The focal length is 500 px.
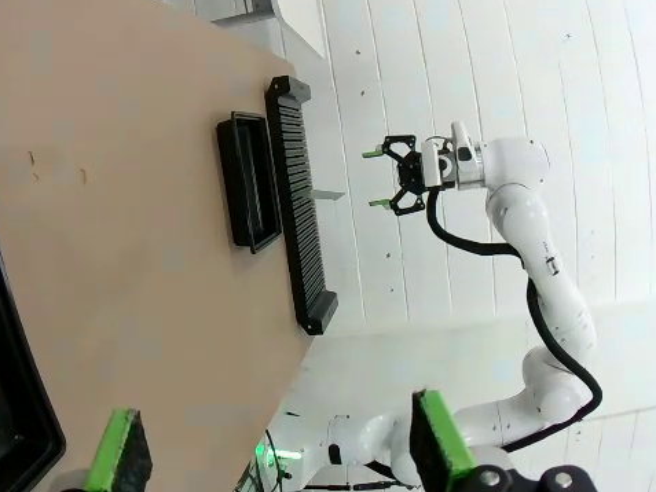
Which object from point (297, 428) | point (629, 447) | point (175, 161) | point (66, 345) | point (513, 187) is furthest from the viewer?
point (629, 447)

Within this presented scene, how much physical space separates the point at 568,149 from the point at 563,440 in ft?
4.47

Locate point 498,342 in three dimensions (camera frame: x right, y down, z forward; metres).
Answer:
(0.745, 0.416, 2.057)

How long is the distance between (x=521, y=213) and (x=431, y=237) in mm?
1219

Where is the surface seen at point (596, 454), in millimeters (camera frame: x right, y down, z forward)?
(1365, 1028, 2104)

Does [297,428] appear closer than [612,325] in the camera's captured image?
Yes

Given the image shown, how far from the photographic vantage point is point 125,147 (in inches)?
16.31

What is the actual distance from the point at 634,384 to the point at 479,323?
855 millimetres

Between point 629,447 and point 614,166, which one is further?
point 629,447

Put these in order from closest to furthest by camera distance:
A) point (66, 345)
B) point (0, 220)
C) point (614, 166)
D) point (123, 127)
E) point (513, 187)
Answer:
point (0, 220) → point (66, 345) → point (123, 127) → point (513, 187) → point (614, 166)

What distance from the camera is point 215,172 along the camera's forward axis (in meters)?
0.61

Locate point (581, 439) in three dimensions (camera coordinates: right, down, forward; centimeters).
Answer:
(125.2, 92.9, 209.7)

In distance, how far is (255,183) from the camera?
73.0cm

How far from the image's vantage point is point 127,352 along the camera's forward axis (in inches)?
15.35

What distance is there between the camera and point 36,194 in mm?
297

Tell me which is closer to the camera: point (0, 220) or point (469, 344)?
point (0, 220)

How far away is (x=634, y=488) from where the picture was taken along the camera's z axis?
83.65 inches

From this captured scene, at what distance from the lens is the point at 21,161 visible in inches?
11.13

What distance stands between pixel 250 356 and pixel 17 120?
0.47 metres

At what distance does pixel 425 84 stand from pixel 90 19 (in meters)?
1.73

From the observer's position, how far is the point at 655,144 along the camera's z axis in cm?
179.8

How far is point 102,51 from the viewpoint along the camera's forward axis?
0.38 meters

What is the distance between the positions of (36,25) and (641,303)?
2317mm
